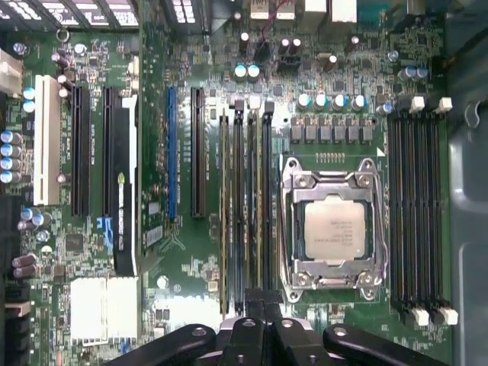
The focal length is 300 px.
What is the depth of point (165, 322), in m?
0.21
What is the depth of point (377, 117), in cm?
22.3
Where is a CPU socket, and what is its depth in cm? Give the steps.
Pixel: (336, 229)
Edge pixels: (331, 171), (334, 288)
Size in pixels = sqrt((334 - 331)^2 + (288 - 171)^2) = 117 px
Physical size ≈ 8.3 cm
Depth = focal length * physical size / size in pixels = 300 * 8.3 / 117 = 21.3 cm
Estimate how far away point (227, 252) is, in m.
0.21
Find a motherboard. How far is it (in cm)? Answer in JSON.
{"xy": [191, 267], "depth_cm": 21.3}
